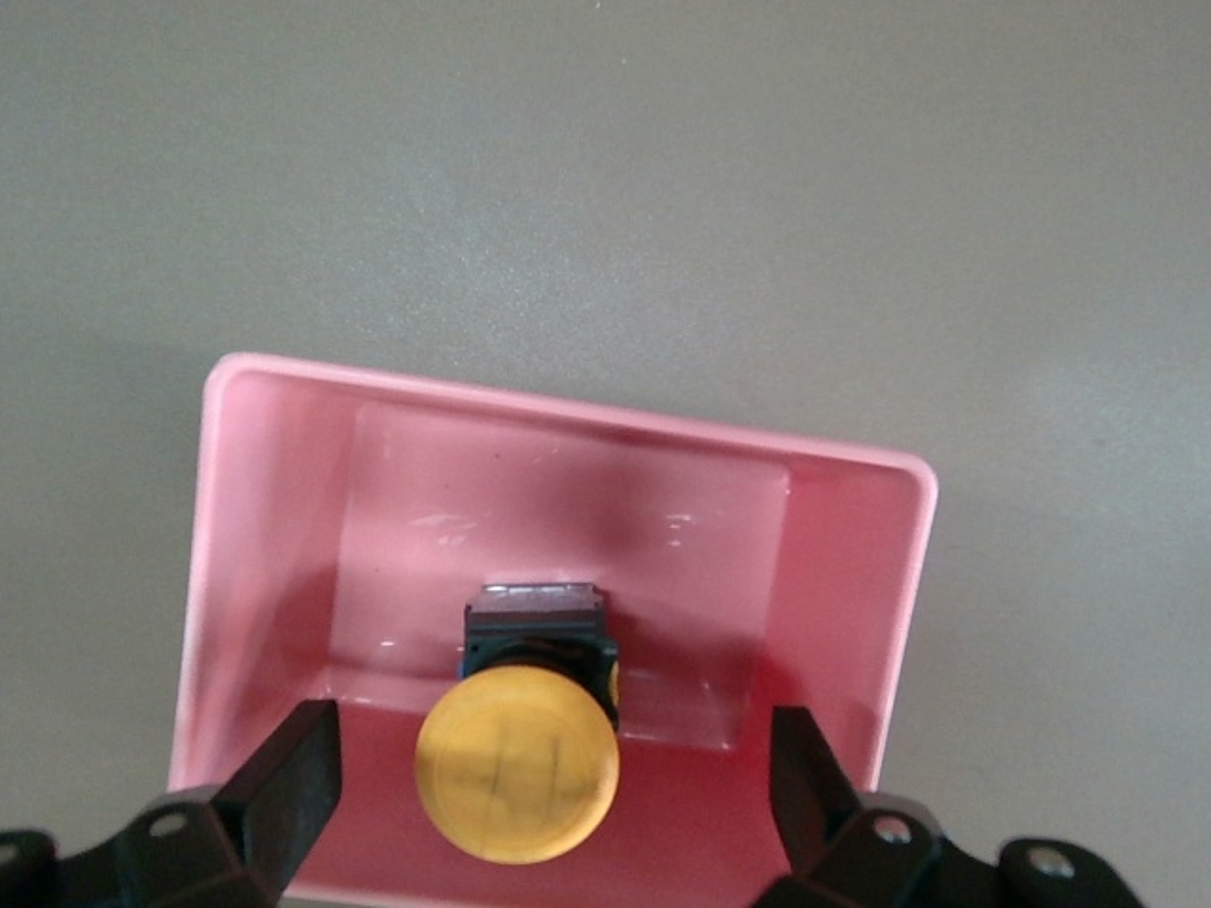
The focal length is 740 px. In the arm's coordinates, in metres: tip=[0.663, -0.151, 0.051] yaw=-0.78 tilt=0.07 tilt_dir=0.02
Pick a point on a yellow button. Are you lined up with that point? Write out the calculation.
Yellow button: pixel (517, 768)
Going straight down, the gripper lands at: (562, 723)
Error right in the picture ≈ -0.008 m
Error up in the picture ≈ 0.004 m
Picture right, in the arm's axes = (cos(yaw), sin(yaw)) = (cos(-0.78), sin(-0.78)) = (0.711, -0.703)
Picture up, in the arm's axes = (-sin(yaw), cos(yaw)) = (0.703, 0.711)
Move = error right × picture right + error up × picture up = -0.008 × (0.711, -0.703) + 0.004 × (0.703, 0.711) = (-0.003, 0.008) m
Goal = tip + move = (0.663, -0.151) + (-0.003, 0.008) = (0.660, -0.143) m
Distance to move = √((-0.003)² + 0.008²) = 0.009 m
Lined up (within 0.02 m)? 0.009 < 0.02, so yes
